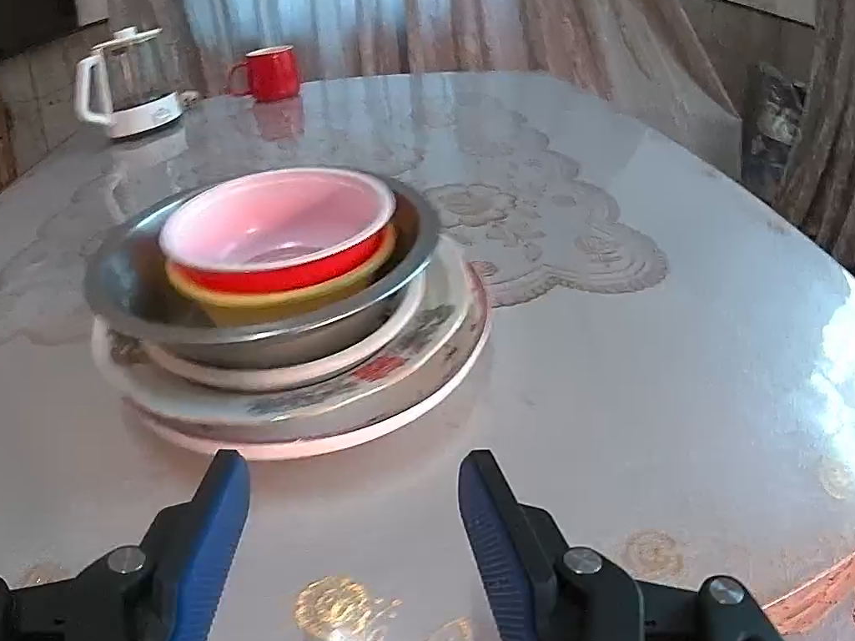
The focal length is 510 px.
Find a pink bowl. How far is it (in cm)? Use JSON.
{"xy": [269, 221], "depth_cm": 29.7}
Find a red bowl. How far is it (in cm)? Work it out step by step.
Position in the image: (249, 281)
Opposite edges: (200, 285), (377, 250)
Apparent span = sqrt((377 - 200)**2 + (285 - 250)**2) = 180 px
Real span ~ 8.1 cm
Depth = focal length * real span / apparent span = 510 * 8.1 / 180 = 22.9 cm
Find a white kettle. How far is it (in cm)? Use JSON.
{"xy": [124, 82], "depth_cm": 68.7}
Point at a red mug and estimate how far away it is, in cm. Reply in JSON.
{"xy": [273, 70], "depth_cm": 76.2}
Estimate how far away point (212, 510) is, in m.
0.09
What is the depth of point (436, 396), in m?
0.21
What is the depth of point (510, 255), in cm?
33.8
